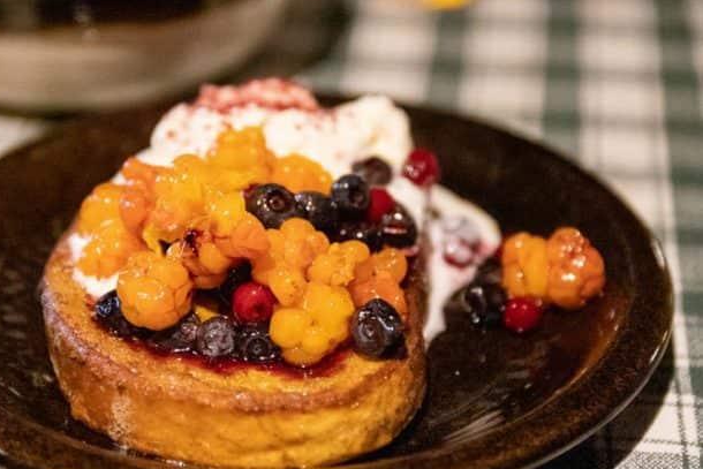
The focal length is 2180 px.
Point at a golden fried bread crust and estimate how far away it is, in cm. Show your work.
Position in the image: (225, 395)
Edges: (55, 368), (409, 417)
Size in the image = √((409 − 55)² + (417 − 368)²) = 357 px
Actual size ≈ 8.4 cm
Depth = focal length × actual size / size in the image = 2180 × 8.4 / 357 = 51.3 cm
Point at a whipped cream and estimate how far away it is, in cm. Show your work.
Position in the image: (332, 153)
Edges: (166, 114), (496, 225)
Size in the image = √((496 − 166)² + (225 − 114)²) = 348 px
Actual size ≈ 9.3 cm
Depth = focal length × actual size / size in the image = 2180 × 9.3 / 348 = 58.3 cm
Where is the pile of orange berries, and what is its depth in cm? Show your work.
Position in the image: (221, 236)
Edges: (82, 205), (403, 293)
Size in the image = √((403 − 82)² + (293 − 205)²) = 333 px
Actual size ≈ 8.0 cm
Depth = focal length × actual size / size in the image = 2180 × 8.0 / 333 = 52.4 cm
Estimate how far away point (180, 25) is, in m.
0.690
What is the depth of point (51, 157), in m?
0.628
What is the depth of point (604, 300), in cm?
56.5
